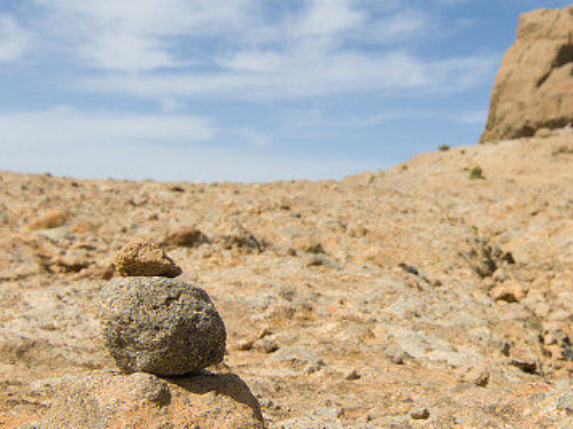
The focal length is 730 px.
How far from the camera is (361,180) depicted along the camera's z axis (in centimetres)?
2167

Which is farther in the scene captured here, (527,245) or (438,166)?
(438,166)

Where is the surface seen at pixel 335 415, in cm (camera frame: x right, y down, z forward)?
(29, 116, 416)

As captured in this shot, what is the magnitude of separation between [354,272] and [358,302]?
1.06m

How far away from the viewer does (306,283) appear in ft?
23.9

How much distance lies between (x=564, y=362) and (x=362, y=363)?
6.41 ft

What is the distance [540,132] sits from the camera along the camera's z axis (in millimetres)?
23117

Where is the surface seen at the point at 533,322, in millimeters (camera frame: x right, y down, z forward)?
(2376, 1047, 6701)

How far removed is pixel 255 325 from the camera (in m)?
6.24

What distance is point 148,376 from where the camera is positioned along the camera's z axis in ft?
9.84

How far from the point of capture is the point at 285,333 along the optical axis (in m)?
6.08

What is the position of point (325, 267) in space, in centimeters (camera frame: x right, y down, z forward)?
(45, 58, 796)

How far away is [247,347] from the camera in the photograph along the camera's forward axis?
5.76 meters

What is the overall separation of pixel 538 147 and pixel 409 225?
12071 millimetres

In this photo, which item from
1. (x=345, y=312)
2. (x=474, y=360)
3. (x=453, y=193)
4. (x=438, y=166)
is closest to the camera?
(x=474, y=360)

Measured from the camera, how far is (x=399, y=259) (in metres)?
8.64

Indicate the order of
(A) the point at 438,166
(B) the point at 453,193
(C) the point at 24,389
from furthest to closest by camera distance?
(A) the point at 438,166, (B) the point at 453,193, (C) the point at 24,389

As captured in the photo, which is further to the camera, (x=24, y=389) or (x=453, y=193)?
(x=453, y=193)

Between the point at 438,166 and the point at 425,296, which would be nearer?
the point at 425,296

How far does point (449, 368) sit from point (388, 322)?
102 cm

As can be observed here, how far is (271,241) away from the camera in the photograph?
899 centimetres

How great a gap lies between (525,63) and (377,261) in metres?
18.7

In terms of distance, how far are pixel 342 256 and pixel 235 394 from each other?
5.64m
